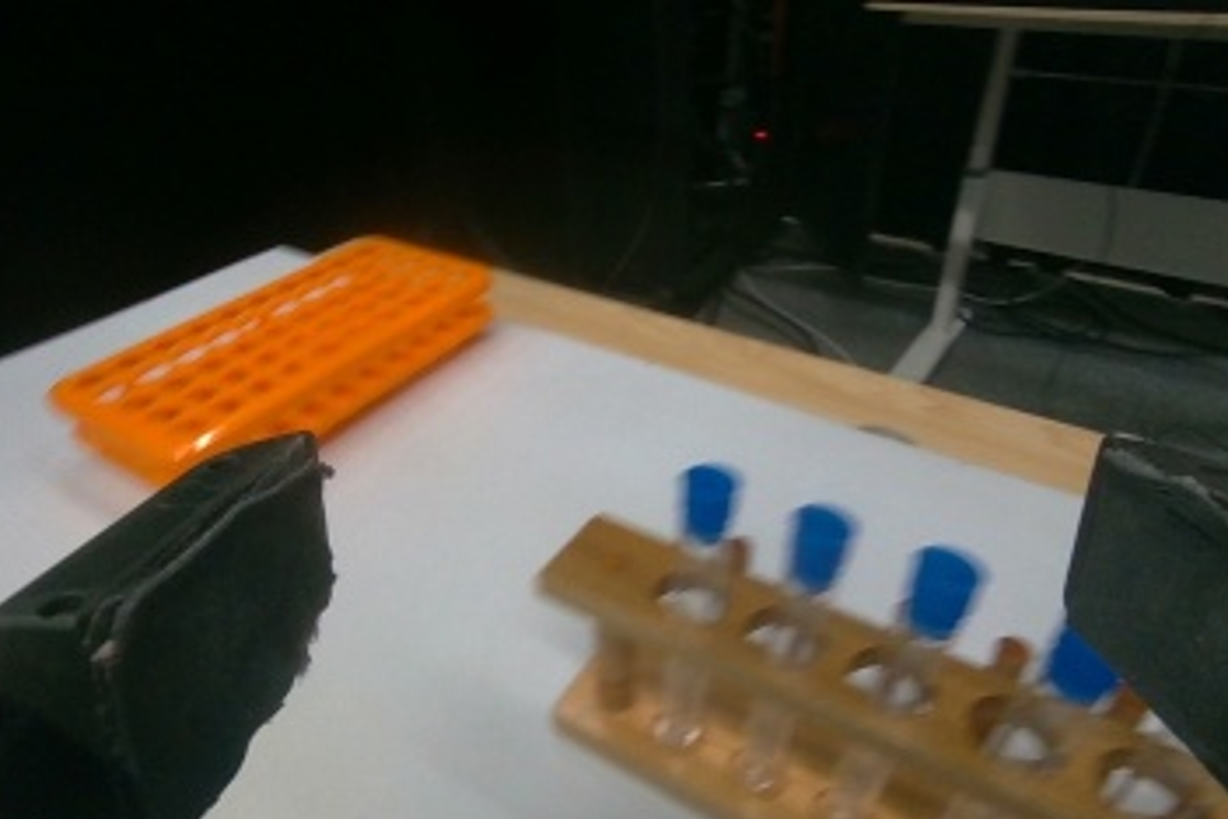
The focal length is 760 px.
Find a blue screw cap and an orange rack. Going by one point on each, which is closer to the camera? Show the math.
Blue screw cap: at (1079, 673), depth ~ 17.0 cm
Orange rack: at (271, 369), depth ~ 41.8 cm
Depths: 17.0 < 41.8
Answer: blue screw cap
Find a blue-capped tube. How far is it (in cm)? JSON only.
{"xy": [785, 638], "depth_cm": 21.1}
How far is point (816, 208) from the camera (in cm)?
195.0
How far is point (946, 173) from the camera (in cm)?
197.9
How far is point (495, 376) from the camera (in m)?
0.49
